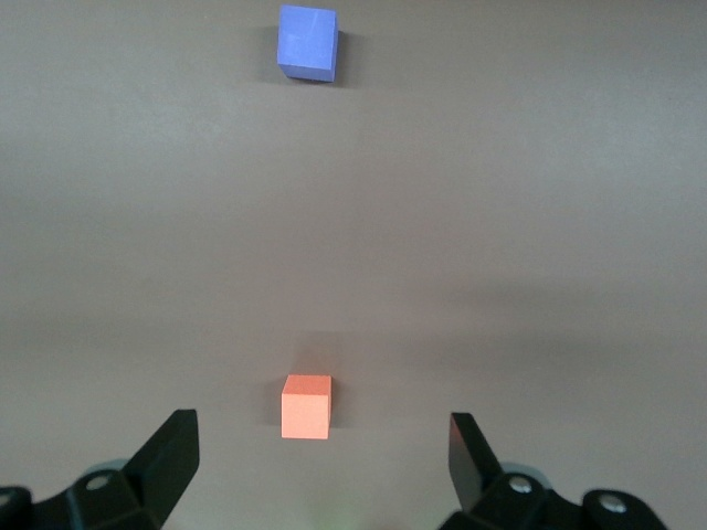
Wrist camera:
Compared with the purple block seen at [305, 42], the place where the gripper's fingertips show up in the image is lower.
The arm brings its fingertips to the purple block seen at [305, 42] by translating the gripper 4.1 centimeters to the left, 26.6 centimeters up and 33.0 centimeters forward.
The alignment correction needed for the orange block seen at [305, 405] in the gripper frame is 5.0 centimeters to the left and 16.0 centimeters down.
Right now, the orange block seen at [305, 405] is 39.9 centimeters from the gripper tips.
